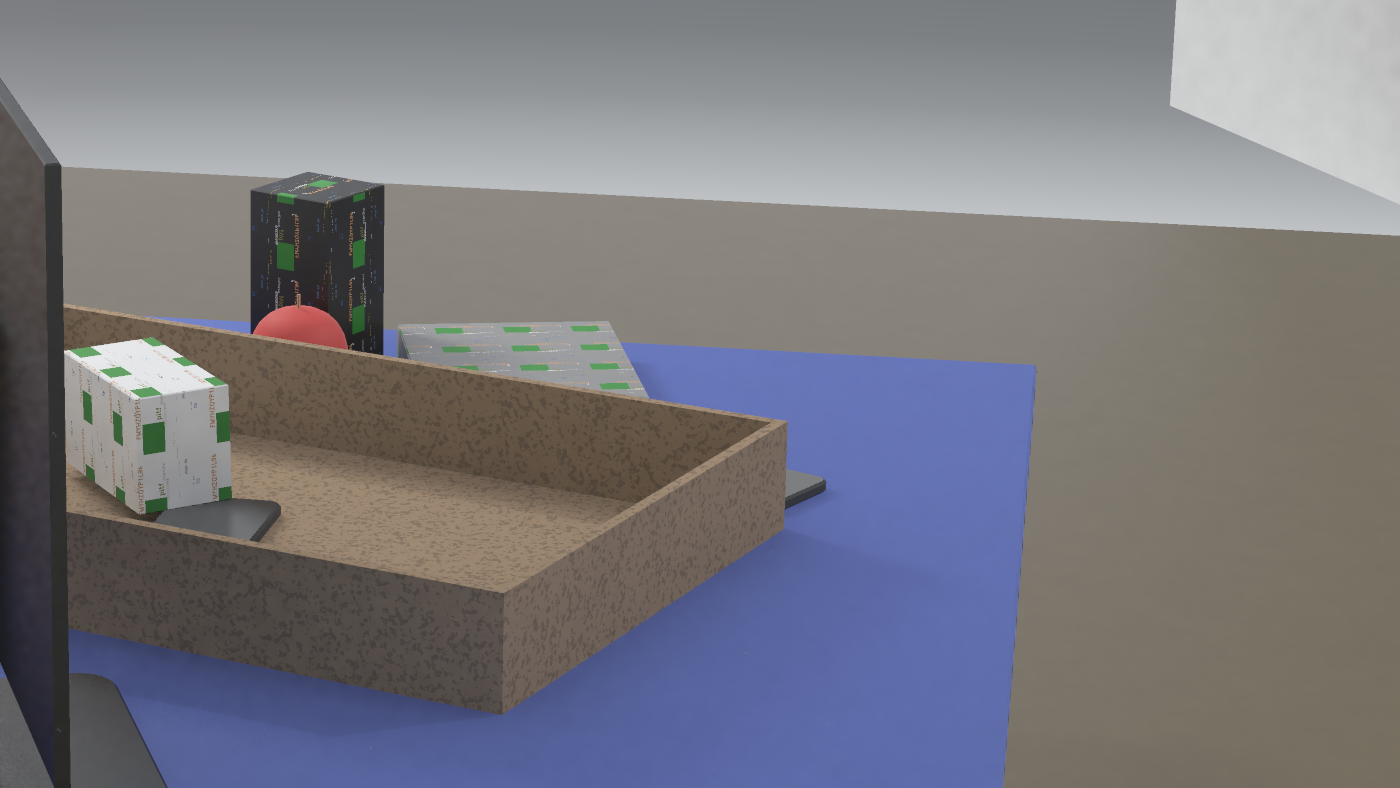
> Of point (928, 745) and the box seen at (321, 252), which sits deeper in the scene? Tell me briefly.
The box seen at (321, 252) lies farther out.
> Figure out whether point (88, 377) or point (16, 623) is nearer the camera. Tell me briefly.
That's point (16, 623).
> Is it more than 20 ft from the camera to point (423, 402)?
nope
